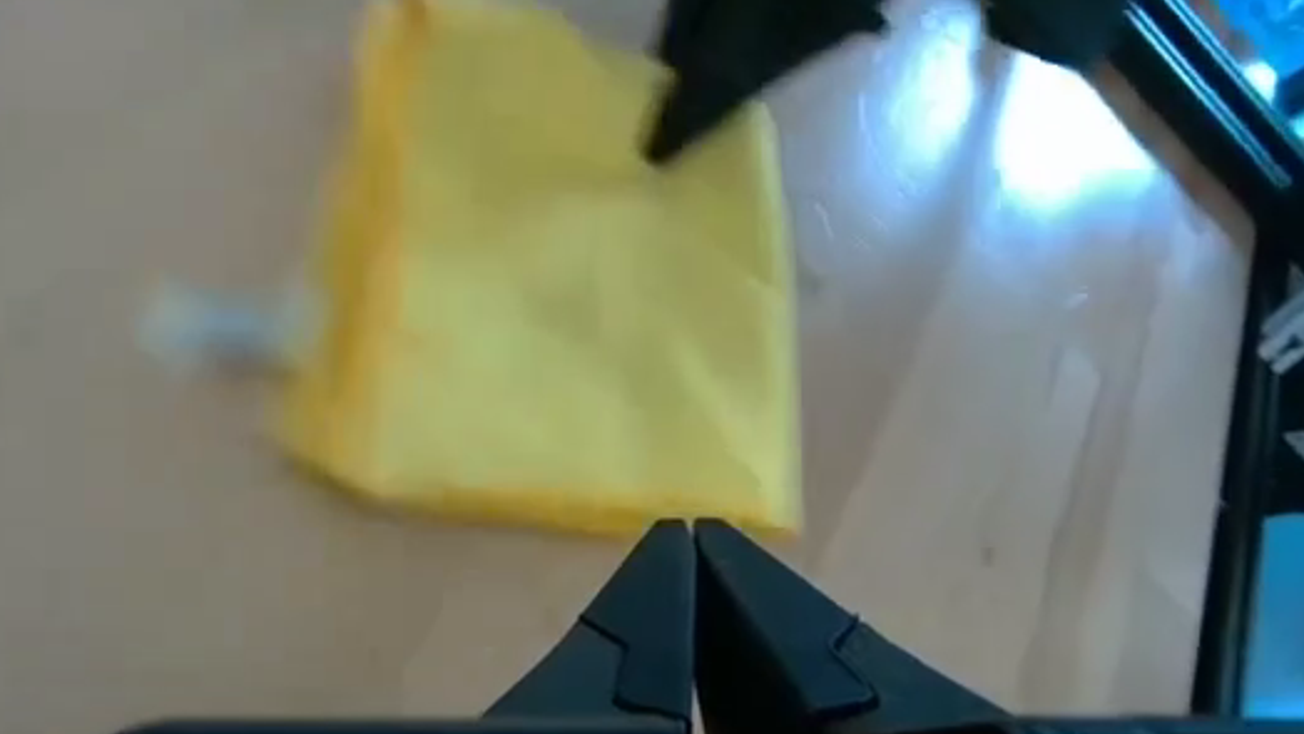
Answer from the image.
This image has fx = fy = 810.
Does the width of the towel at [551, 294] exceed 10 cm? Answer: Yes
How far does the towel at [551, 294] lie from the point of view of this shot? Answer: 24.3 cm
